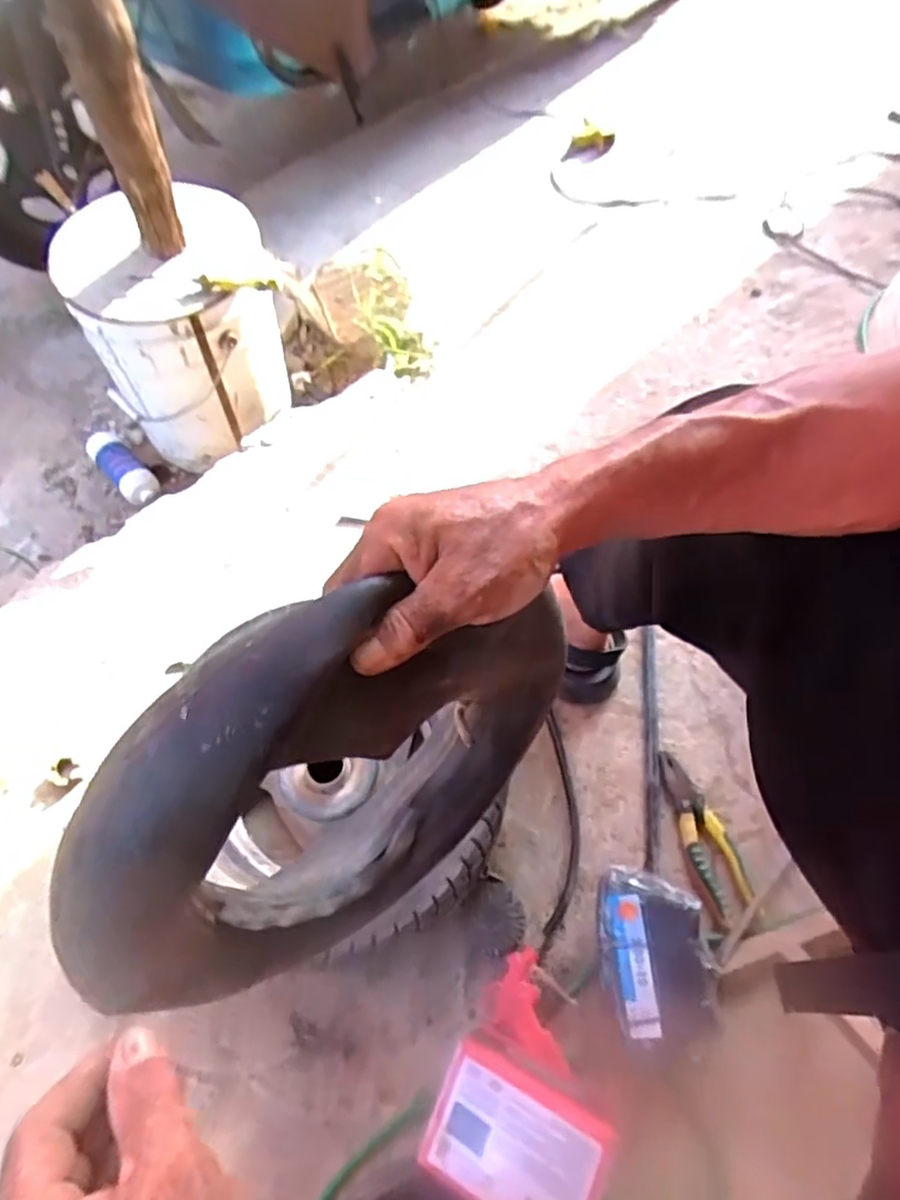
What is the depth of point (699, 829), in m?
0.777
